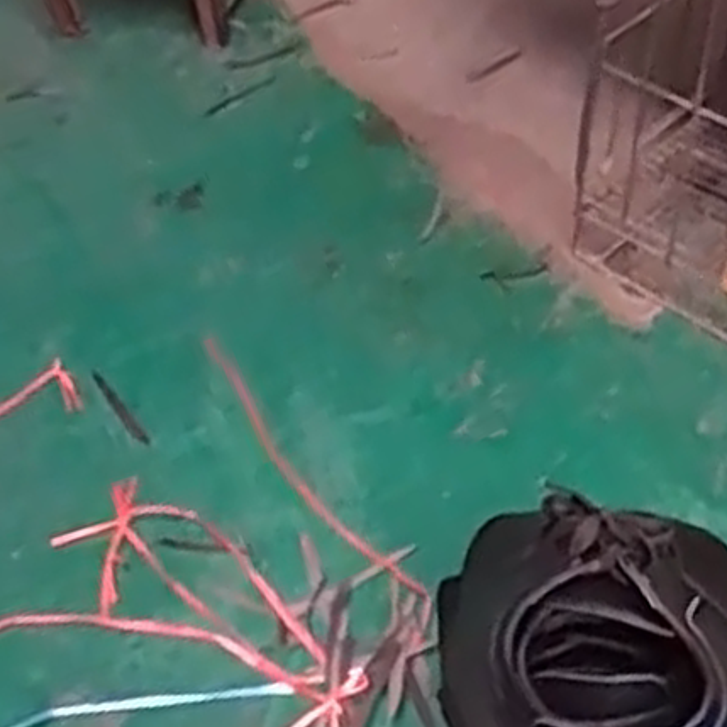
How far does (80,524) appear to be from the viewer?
104.3cm

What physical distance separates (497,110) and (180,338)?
0.455 m

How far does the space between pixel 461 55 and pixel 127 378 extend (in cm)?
57.1

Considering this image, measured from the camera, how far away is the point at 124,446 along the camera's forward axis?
1.090m

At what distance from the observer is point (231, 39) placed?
1.462 m

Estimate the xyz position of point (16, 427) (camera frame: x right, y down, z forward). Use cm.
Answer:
(-30.3, 5.5, 112.6)

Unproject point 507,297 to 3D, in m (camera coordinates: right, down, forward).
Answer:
(0.138, -0.063, 1.190)

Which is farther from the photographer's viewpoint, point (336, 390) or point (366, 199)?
point (366, 199)

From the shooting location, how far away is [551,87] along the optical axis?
1.363m

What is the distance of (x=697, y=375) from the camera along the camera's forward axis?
3.642ft

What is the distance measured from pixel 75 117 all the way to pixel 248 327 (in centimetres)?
36.5

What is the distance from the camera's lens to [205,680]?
0.952 m

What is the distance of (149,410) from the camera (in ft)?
3.618

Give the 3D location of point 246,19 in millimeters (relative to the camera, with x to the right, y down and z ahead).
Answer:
(-138, -406, 1466)

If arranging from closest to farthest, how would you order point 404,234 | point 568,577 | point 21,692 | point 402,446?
point 568,577
point 21,692
point 402,446
point 404,234

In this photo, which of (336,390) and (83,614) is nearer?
(83,614)

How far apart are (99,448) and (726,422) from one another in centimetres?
54.3

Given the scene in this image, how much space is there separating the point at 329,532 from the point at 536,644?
1.442 ft

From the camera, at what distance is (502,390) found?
1.123 metres

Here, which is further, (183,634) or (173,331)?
(173,331)

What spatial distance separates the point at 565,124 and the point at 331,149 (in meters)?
0.257

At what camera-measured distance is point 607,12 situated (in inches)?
40.39

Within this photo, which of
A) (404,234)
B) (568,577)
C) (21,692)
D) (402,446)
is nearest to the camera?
(568,577)
